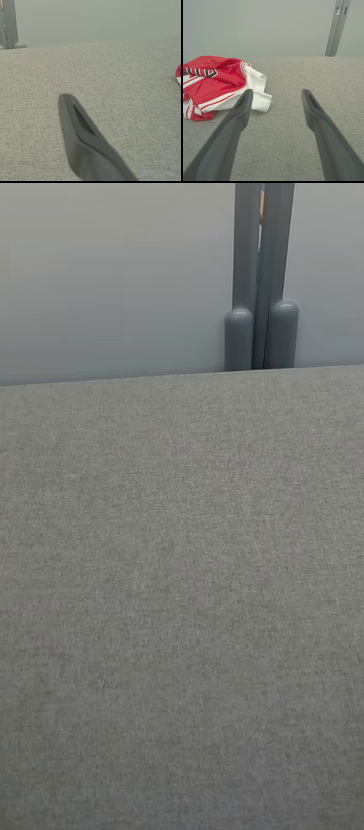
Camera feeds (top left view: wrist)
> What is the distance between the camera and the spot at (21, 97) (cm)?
29.8
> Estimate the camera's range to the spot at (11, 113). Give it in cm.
27.2
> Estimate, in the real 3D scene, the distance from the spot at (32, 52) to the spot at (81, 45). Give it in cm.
8.7
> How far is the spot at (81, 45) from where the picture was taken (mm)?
458
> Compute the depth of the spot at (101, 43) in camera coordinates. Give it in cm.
46.5
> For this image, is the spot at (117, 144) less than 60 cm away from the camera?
Yes.
